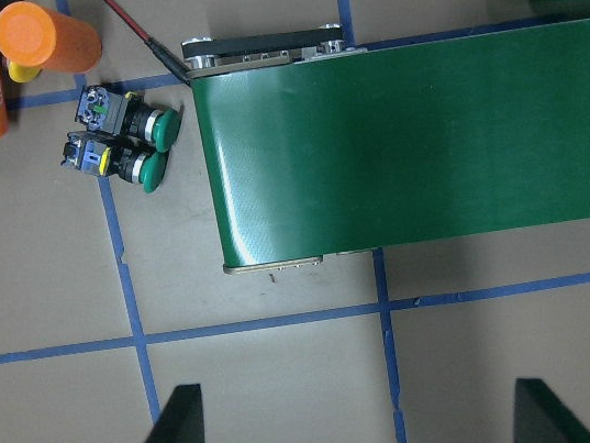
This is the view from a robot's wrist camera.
Query: Where along the depth axis is the green-capped buttons at [137, 167], counting from the camera? (in millimetres)
Result: 440
Query: Estimate how far from the lens the conveyor belt at [433, 142] is. (in millimetres)
Result: 383
Query: Give me the depth of the spot at pixel [82, 119]. (in millimetres)
Result: 437
Query: I'm trying to figure out if the spot at pixel [117, 39] or the spot at pixel [333, 397] is closer to the camera. Which?
Result: spot at pixel [117, 39]
Query: Estimate depth: the spot at pixel [73, 268]. (in millimetres)
Result: 497
